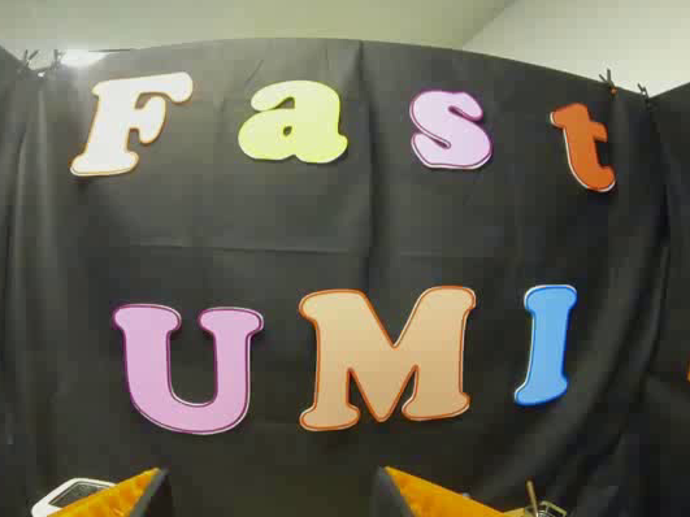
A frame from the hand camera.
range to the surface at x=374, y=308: 77.8 cm
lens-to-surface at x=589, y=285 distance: 86.3 cm
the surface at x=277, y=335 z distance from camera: 75.1 cm
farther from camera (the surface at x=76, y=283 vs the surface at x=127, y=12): The surface at x=127, y=12
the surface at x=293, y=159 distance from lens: 81.1 cm
